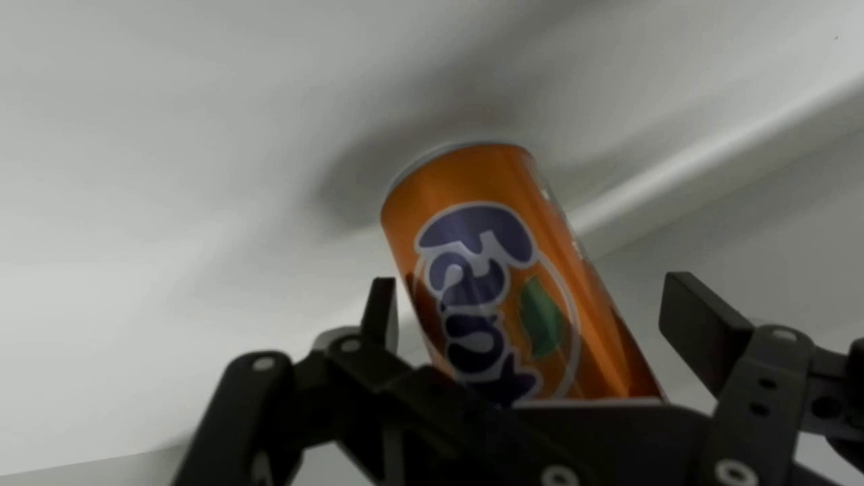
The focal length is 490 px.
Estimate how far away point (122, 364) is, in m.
0.21
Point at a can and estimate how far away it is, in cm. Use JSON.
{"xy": [482, 283], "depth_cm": 13.7}
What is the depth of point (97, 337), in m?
0.18
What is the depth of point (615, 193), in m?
0.24
